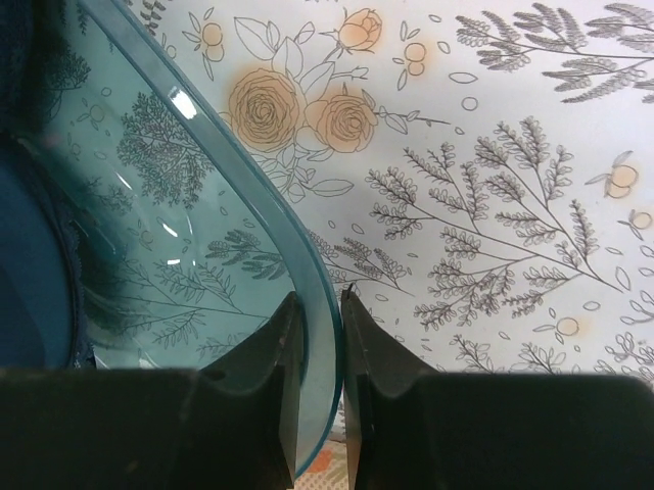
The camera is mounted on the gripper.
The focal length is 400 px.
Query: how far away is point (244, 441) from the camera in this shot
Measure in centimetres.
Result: 5.4
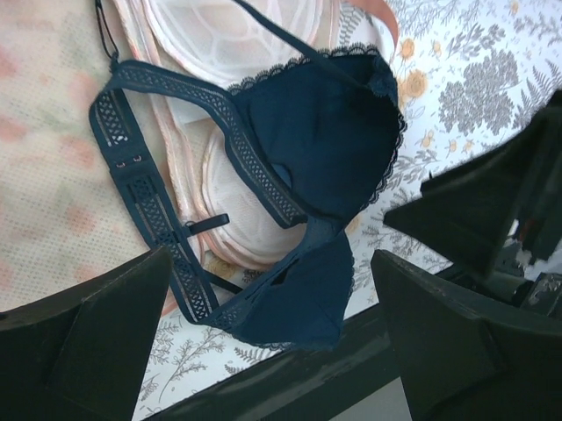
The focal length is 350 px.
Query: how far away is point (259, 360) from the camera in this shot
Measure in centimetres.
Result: 35.8
